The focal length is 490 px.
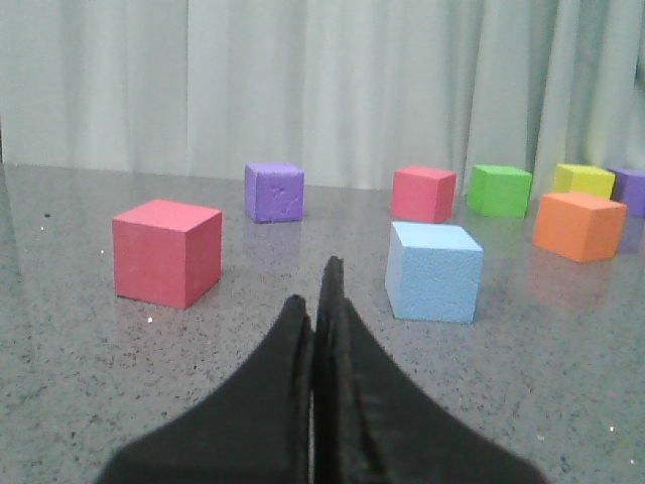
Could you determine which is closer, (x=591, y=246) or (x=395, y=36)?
(x=591, y=246)

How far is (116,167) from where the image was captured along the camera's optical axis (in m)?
0.795

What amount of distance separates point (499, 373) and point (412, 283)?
8.6 centimetres

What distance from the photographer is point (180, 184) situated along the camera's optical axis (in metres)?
0.745

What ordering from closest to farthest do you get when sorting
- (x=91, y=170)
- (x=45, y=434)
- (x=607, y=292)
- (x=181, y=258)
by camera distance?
(x=45, y=434), (x=181, y=258), (x=607, y=292), (x=91, y=170)

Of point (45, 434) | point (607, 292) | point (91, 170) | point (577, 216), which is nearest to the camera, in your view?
point (45, 434)

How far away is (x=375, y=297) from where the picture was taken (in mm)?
410

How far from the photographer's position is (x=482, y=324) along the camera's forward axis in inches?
14.94

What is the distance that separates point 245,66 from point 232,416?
73.7 cm

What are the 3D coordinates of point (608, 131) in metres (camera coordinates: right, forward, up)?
(0.437, 0.766, 0.135)

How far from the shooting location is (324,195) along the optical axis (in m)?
0.738

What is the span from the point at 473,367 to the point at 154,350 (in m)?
0.203

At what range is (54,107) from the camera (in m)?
0.776

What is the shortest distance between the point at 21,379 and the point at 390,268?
0.870ft

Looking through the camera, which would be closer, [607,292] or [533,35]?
[607,292]

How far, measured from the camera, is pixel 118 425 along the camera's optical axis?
24.9 cm

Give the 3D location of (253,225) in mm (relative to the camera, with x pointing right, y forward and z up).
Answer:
(-82, 576, -7)

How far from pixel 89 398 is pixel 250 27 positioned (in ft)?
1.977

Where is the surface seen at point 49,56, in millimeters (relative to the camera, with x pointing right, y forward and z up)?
(-416, 759, 248)

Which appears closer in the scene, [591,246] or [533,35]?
[591,246]

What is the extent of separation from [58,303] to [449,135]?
59.8cm

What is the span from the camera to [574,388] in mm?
305

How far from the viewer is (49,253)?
0.452 metres
